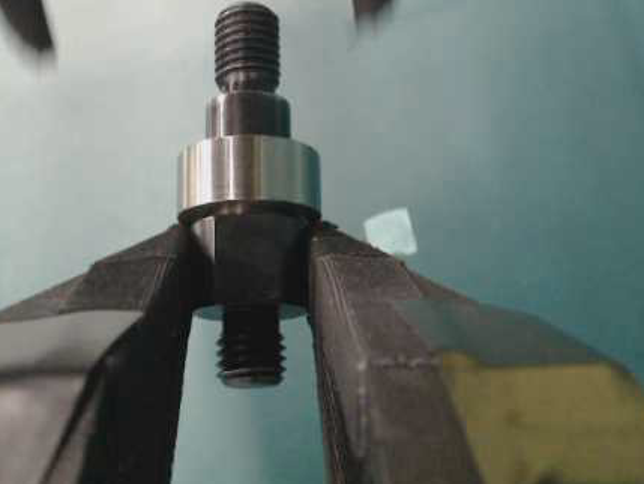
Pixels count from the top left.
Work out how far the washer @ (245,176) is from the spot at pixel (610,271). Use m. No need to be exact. I get 0.10 metres.
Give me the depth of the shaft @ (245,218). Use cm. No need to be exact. It's 16 centimetres away.
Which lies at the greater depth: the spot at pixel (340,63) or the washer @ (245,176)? It's the spot at pixel (340,63).
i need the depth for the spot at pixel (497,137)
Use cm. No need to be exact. It's about 24 centimetres away.
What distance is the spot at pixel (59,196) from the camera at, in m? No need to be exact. Maybe 0.26 metres.
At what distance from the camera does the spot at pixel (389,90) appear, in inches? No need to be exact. 10 inches from the camera.
